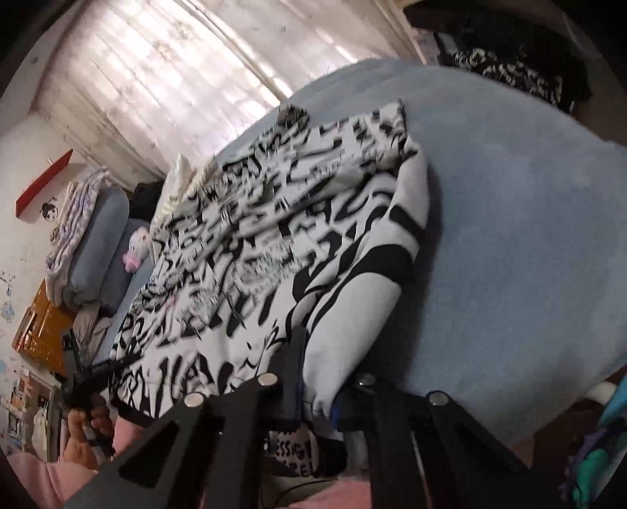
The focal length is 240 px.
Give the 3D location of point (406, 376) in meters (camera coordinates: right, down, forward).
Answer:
(0.053, 0.061, 0.122)

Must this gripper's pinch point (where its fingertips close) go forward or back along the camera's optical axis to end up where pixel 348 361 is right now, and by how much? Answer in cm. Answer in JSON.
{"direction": "back", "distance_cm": 4.0}

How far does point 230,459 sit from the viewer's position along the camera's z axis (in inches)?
1.74

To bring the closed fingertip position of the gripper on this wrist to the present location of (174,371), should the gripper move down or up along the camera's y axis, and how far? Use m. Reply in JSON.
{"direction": "down", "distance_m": 0.072}

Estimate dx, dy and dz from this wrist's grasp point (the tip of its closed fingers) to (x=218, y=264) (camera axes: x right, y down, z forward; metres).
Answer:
(-0.139, -0.046, 0.203)

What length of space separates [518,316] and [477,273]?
0.040 meters

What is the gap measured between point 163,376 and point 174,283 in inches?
9.40

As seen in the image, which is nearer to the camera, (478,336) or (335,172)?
(478,336)

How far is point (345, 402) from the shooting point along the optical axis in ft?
0.248

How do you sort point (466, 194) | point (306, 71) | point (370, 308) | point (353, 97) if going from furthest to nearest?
1. point (306, 71)
2. point (353, 97)
3. point (466, 194)
4. point (370, 308)

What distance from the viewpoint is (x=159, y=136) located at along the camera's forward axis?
1191mm

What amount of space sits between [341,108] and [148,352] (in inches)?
25.32

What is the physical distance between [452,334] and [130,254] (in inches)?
49.06

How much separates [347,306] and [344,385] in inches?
1.36

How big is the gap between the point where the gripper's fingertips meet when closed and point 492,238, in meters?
0.133

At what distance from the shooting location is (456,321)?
4.77 inches

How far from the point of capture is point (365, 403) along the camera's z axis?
0.074 m

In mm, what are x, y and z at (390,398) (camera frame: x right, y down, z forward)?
(26, 42, 70)

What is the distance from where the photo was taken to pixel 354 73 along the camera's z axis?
0.689m

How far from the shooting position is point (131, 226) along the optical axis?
1.045 meters

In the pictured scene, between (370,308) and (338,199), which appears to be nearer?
(370,308)

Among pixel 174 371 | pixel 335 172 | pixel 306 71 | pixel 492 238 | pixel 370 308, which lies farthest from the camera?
pixel 306 71

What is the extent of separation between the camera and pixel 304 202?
29.9 cm

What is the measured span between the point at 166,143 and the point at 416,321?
1778 millimetres

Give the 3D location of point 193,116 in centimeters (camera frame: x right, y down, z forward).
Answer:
(-75.6, -97.4, 114.9)

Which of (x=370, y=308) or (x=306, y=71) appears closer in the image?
(x=370, y=308)

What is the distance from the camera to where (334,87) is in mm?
690
